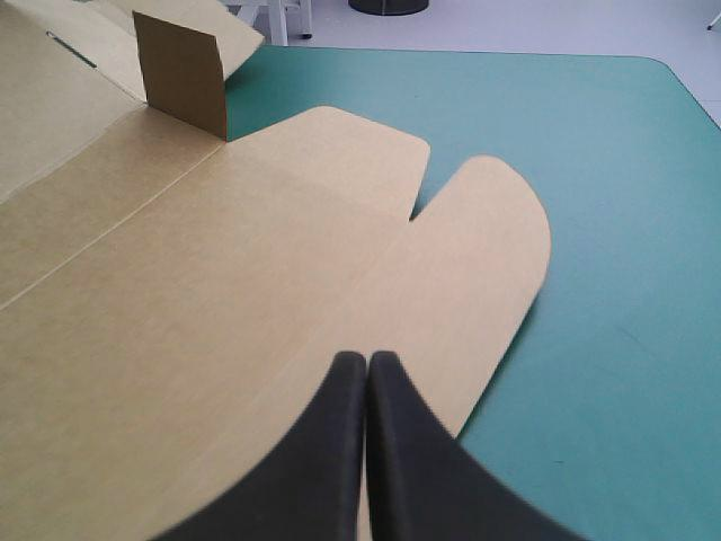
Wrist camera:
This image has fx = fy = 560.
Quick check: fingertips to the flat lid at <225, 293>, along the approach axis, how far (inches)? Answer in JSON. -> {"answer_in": 8.7}
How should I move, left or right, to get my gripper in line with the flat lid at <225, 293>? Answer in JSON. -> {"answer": "left"}
